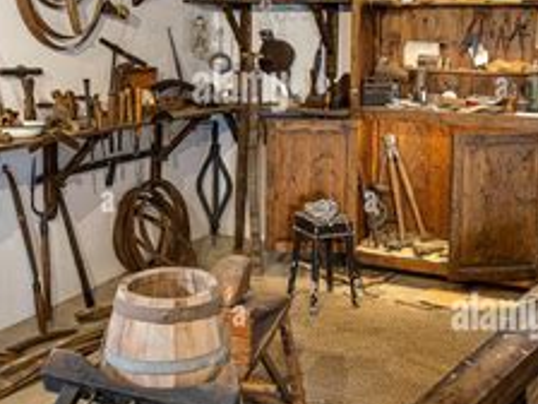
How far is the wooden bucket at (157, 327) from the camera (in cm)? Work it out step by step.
Edges: (102, 341), (228, 341)
Physical size ≈ 30.5 cm
Apparent size = 228 - 102 = 126 px
Focal length ≈ 820 px
Depth = focal length · physical size / apparent size = 820 · 30.5 / 126 = 198.5 cm
